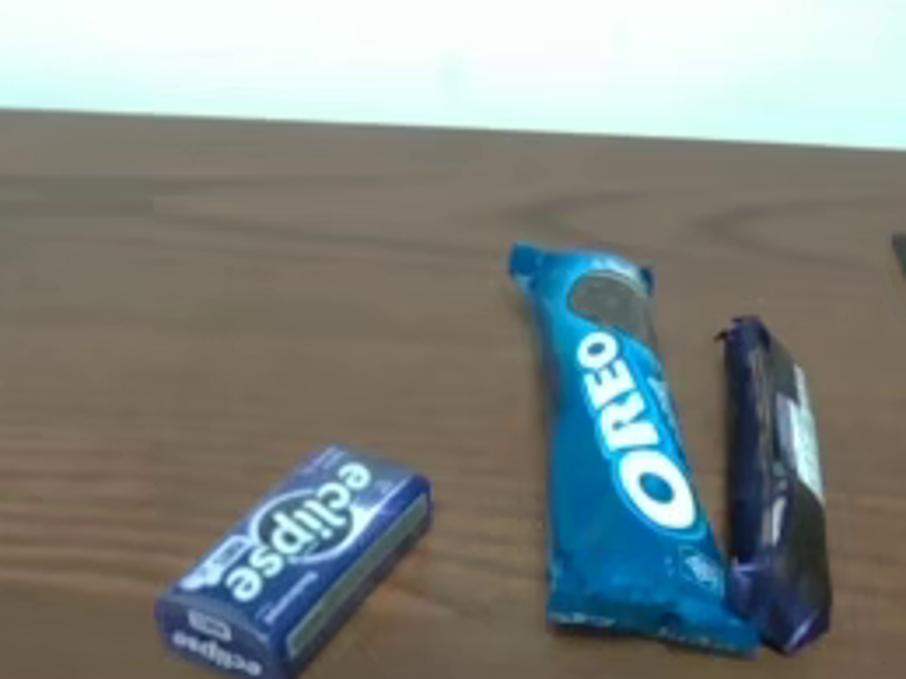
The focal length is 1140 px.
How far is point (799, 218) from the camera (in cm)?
53.6
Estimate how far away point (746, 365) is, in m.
0.384
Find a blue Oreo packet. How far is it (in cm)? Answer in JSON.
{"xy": [638, 575], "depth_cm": 30.0}
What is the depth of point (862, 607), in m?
0.338
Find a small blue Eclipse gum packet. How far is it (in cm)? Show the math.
Location: (264, 596)
Endpoints: (202, 663), (400, 465)
Apparent size = √((400 − 202)² + (663 − 465)²) = 280 px
Real size ≈ 7.9 cm
Distance = focal length × real size / apparent size = 1140 × 7.9 / 280 = 32.2 cm
